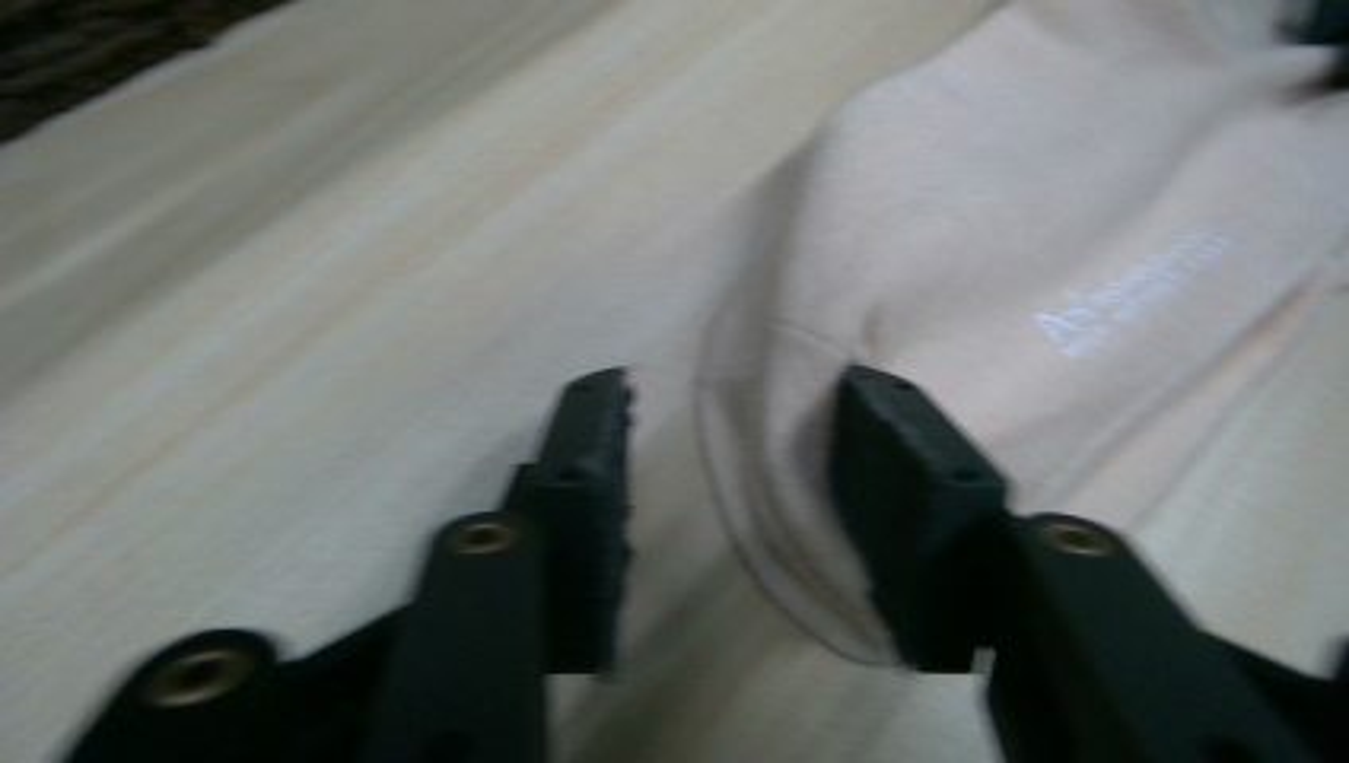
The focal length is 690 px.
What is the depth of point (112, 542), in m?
0.109
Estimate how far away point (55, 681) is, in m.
0.101
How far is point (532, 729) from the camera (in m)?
0.048
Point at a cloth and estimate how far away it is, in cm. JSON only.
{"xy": [1064, 243], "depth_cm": 12.7}
